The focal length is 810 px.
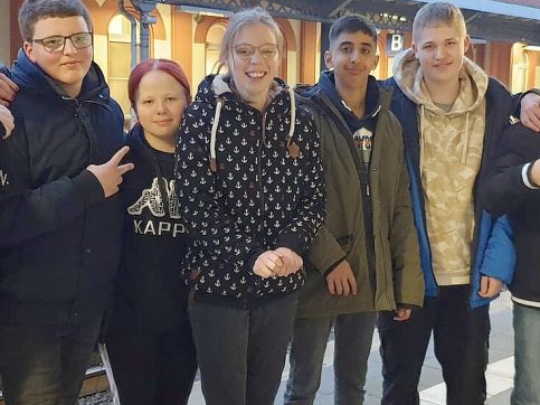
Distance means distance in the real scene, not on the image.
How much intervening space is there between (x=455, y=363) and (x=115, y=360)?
153 cm

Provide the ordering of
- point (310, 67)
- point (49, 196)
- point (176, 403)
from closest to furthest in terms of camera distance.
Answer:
1. point (49, 196)
2. point (176, 403)
3. point (310, 67)

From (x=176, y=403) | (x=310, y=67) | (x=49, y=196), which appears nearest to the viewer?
(x=49, y=196)

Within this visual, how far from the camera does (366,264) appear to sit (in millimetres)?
3346

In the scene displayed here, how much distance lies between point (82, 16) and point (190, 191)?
0.71 m

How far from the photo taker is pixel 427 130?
3514 millimetres

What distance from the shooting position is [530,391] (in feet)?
11.2

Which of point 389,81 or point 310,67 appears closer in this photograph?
point 389,81

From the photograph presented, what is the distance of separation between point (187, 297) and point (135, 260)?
0.24m

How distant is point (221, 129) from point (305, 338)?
0.97 m

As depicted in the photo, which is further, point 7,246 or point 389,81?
point 389,81

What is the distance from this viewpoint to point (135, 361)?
10.1 feet

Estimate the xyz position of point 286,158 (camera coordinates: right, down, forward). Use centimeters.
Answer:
(6, -16, 298)

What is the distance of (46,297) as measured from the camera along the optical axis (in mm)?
2728

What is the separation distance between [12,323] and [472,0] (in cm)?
2063

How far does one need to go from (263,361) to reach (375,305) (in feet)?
1.92

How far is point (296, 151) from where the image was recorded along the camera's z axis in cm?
301

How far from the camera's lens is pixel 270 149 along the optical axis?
2.95 metres

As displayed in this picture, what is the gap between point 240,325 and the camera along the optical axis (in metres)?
2.92

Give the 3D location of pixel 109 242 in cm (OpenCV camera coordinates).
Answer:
(-57, 14, 289)

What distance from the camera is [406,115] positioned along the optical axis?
3519mm

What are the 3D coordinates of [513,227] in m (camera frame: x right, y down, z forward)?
(1.03, 0.11, 3.40)
